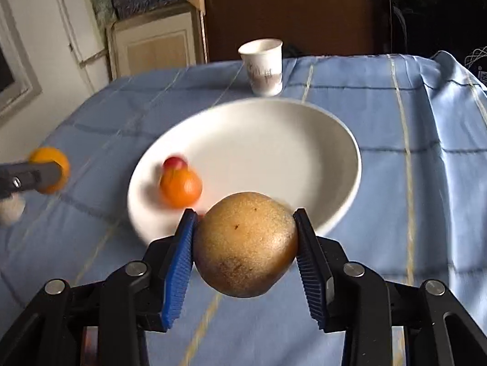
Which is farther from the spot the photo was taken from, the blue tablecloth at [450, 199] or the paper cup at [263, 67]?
The paper cup is further.
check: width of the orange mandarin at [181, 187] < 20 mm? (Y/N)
N
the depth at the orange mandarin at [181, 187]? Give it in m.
Its depth is about 0.28 m.
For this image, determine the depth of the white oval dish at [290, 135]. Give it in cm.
It's roughly 36 cm from the lens.
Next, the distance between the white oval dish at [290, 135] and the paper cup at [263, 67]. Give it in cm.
Close to 15 cm.
